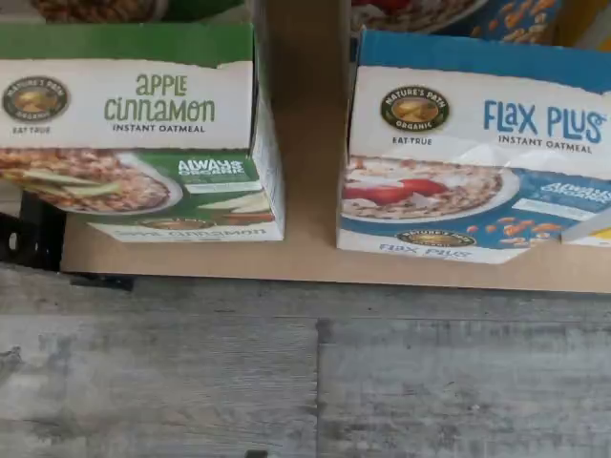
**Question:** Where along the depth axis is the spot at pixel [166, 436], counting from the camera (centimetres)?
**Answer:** The spot at pixel [166, 436] sits about 50.7cm away.

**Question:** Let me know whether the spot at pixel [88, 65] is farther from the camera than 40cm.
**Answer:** no

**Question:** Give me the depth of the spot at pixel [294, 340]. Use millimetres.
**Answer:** The depth is 515mm.

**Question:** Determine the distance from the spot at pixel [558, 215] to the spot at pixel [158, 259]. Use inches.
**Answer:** Approximately 11.5in.

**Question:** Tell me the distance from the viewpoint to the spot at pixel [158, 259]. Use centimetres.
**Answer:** The spot at pixel [158, 259] sits about 45.0cm away.

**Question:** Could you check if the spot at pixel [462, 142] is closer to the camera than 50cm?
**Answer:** yes

